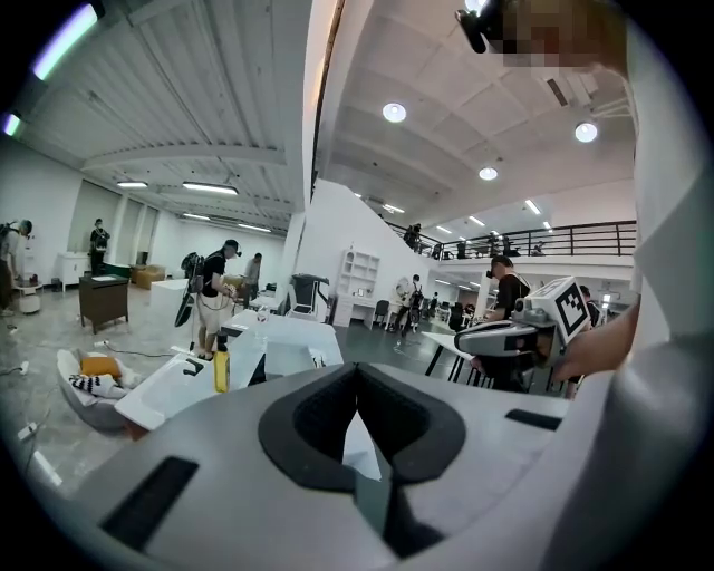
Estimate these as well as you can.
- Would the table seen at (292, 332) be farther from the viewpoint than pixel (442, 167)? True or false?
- false
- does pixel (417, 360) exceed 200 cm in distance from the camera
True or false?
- true
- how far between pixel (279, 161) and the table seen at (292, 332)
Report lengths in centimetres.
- 205.6 cm
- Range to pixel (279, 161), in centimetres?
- 174.5 cm
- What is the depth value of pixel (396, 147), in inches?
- 196.1 in
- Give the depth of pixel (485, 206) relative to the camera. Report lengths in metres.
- 4.731 m
